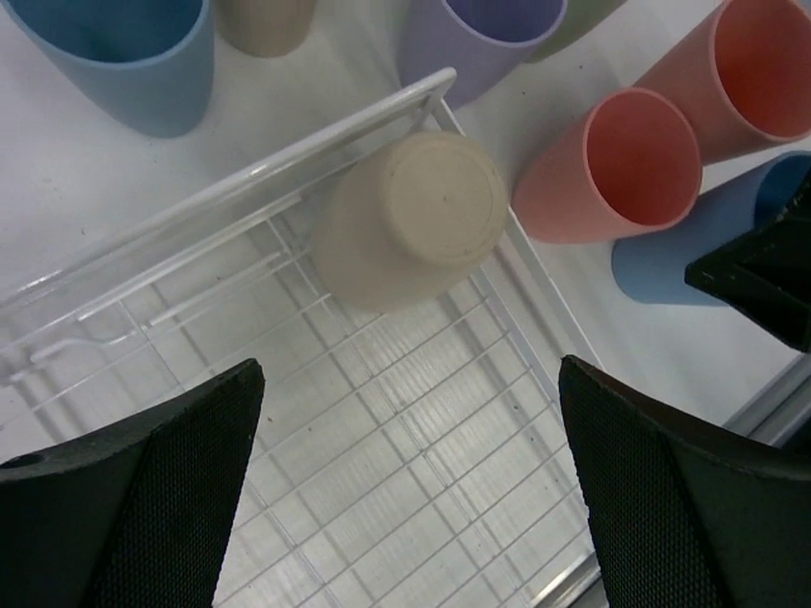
Query: To keep clear of the pink cup at (621, 176), which way should the gripper head, left or right, from the camera's view?
Result: left
Query: If a cloth were dragged sideways across the view toward the left, which would be the final one it met, the purple cup at (483, 38) or the blue cup at (133, 63)?
Result: the blue cup
Query: Is a rightward move in the image the correct choice for getting from the blue cup at (133, 63) to the pink cup at (621, 176)?
Result: yes
